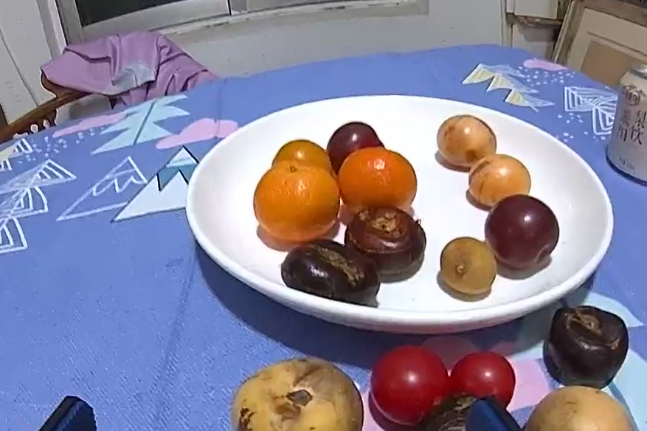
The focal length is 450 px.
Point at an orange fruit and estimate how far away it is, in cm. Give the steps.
Location: (296, 196)
Opposite edges: (253, 202), (339, 202)
Size in the image = 339 - 253 = 86 px
Actual size: about 4.6 cm
Depth = focal length * actual size / size in the image = 450 * 4.6 / 86 = 24.1 cm
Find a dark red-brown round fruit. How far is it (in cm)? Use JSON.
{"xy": [521, 230], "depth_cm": 19.5}
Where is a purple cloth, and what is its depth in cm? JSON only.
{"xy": [132, 66], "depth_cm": 94.3}
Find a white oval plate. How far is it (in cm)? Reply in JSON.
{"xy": [406, 123], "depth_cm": 34.0}
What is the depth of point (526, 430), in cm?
13.9
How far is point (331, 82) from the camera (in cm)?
47.7
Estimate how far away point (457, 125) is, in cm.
28.5
